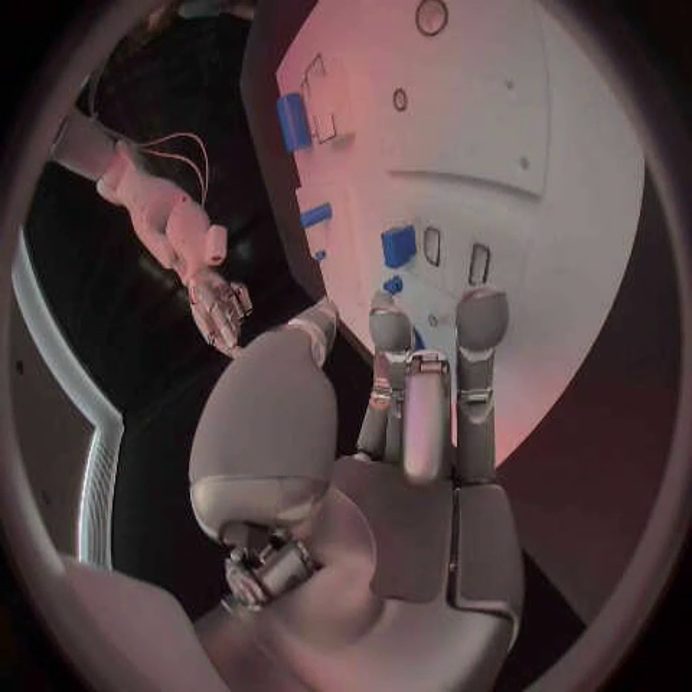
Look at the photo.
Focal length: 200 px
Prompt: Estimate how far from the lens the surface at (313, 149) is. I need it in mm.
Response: 204 mm

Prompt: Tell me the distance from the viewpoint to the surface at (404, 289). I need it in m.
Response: 0.193 m

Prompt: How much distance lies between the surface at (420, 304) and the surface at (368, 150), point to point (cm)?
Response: 12.6 cm

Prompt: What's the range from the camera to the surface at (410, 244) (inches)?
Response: 5.6 in

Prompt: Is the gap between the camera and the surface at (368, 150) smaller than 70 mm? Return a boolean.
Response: false

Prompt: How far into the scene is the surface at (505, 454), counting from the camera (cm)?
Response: 14.6 cm

